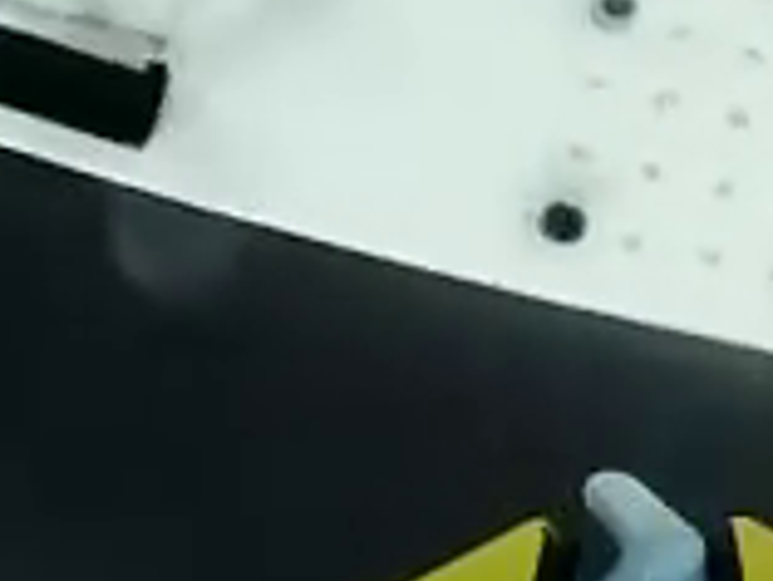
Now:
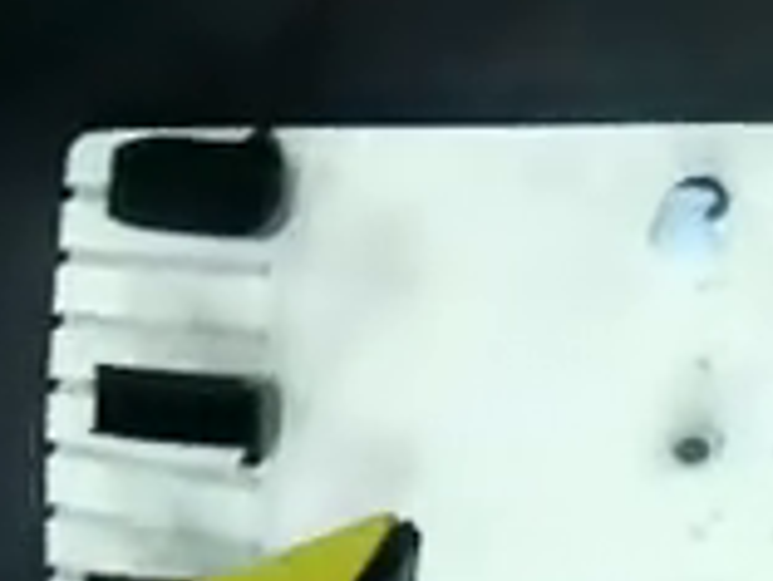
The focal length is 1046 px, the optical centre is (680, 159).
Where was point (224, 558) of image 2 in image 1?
[123, 45]
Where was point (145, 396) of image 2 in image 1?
out of view
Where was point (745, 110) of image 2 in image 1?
out of view
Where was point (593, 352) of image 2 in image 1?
out of view
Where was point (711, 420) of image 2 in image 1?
out of view
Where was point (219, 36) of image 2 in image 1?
out of view
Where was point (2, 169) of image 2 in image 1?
out of view
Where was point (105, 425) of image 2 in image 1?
out of view
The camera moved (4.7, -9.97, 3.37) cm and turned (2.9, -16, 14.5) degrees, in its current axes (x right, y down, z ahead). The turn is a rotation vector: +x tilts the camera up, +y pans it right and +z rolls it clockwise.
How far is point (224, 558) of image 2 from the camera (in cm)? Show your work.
Same point in image 1: (123, 45)
Lens distortion: too large to triangulate
Depth by eye: about 25.8 cm
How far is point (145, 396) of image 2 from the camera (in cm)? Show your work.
Same point in image 1: out of view, so can't triangulate
Depth by eye: about 24.5 cm
